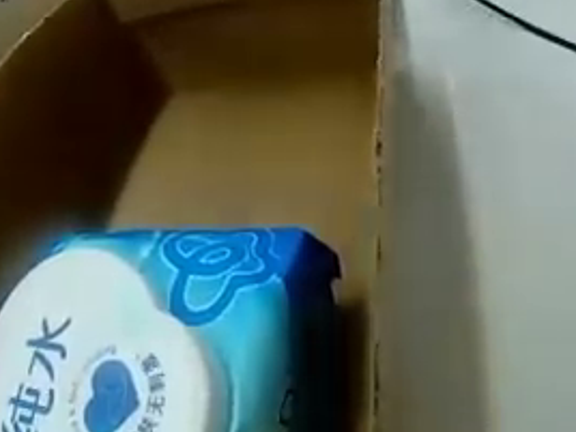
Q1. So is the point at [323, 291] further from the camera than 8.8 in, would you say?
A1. No.

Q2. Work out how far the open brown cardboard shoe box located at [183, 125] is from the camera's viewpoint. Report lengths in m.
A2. Roughly 0.240 m.

